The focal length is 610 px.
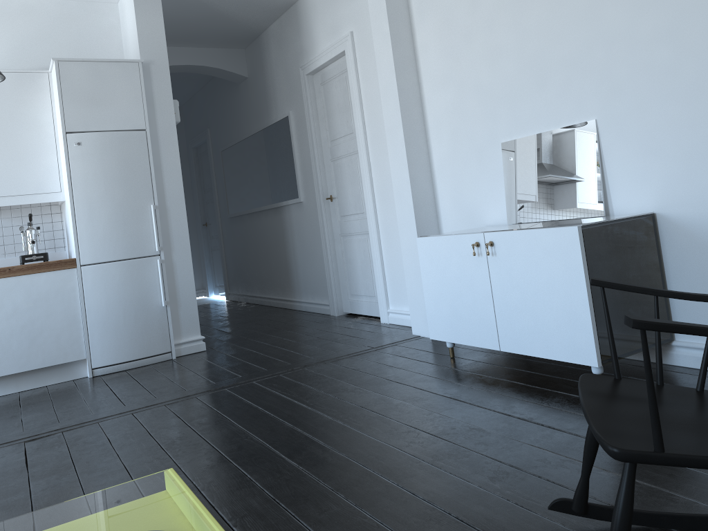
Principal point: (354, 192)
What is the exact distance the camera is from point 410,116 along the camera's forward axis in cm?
436

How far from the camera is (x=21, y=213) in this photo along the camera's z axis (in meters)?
4.93

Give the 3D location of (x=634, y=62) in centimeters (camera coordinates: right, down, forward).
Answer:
(136, -63, 295)

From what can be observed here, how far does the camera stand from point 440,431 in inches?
96.2

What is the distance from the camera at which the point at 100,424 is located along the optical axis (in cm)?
317

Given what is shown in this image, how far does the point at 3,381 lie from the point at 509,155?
12.3 ft

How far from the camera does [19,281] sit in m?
4.27

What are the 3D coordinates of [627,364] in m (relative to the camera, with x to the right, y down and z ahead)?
(1.35, 0.85, 3.01)

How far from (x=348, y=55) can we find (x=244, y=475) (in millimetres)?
3701

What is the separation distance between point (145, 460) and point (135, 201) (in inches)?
99.2

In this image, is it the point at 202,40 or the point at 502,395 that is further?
the point at 202,40

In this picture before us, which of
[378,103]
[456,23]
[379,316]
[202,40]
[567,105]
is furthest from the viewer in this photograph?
[202,40]

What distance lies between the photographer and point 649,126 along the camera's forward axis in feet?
9.56

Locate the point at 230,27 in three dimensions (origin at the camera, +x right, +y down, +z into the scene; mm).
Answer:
(-1317, -1767, 6495)

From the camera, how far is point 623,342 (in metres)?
8.71

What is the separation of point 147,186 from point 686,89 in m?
3.73

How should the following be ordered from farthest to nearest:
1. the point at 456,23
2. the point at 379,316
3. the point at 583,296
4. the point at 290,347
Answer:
the point at 379,316, the point at 290,347, the point at 456,23, the point at 583,296

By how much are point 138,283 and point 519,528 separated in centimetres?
366

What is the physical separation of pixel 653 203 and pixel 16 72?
4.51 meters

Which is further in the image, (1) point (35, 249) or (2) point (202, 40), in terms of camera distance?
(2) point (202, 40)

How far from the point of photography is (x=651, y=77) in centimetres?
288

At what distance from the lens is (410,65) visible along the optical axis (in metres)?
4.41

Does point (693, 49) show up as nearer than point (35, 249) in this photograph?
Yes
